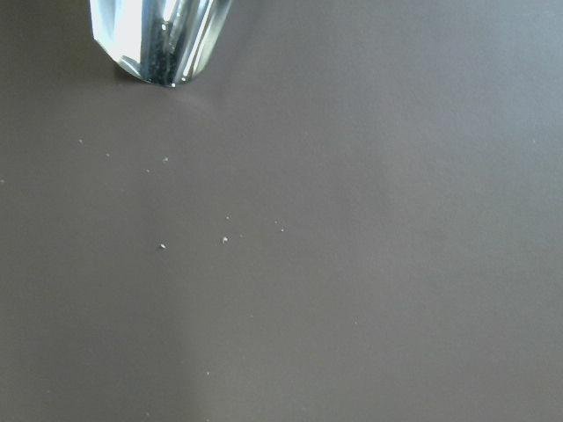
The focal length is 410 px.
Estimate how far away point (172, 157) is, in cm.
26.4
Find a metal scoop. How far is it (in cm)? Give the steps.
Position in the image: (163, 36)
Edges: (98, 43), (215, 43)
Span in the image = 215 - 98 = 117 px
Physical span ~ 6.8 cm
Depth = focal length * physical span / span in the image = 410 * 6.8 / 117 = 23.8 cm
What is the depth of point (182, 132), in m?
0.27
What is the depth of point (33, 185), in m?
0.26
